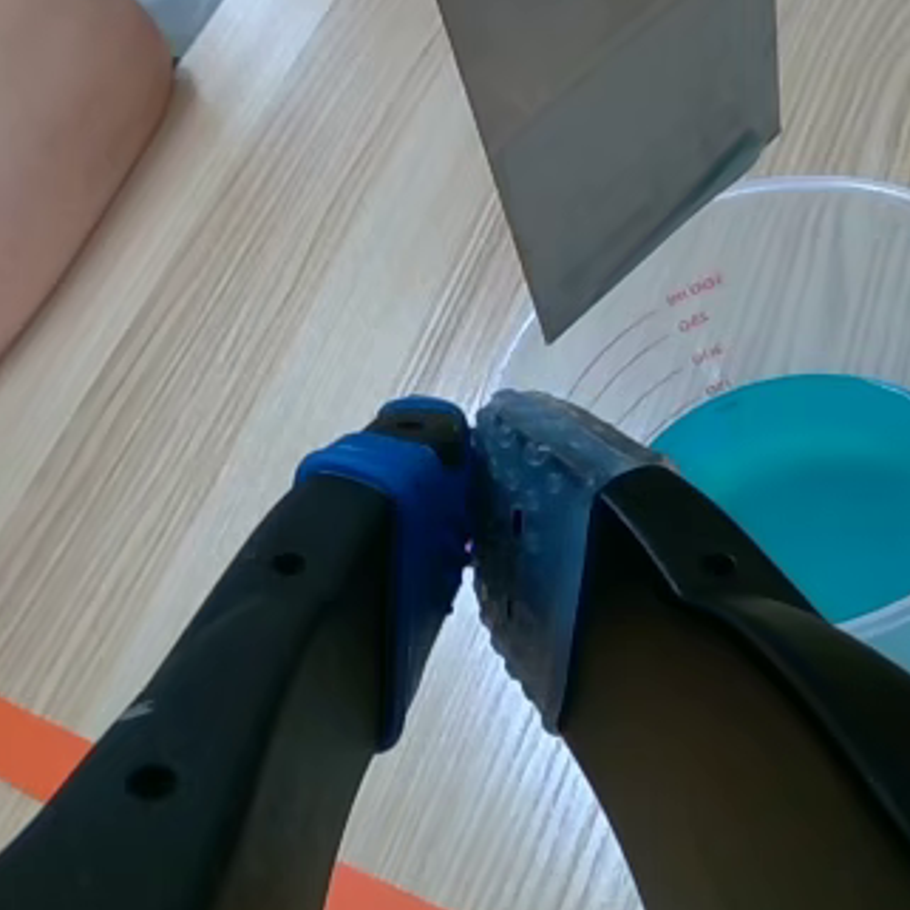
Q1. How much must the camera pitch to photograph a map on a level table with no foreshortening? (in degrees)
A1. 40

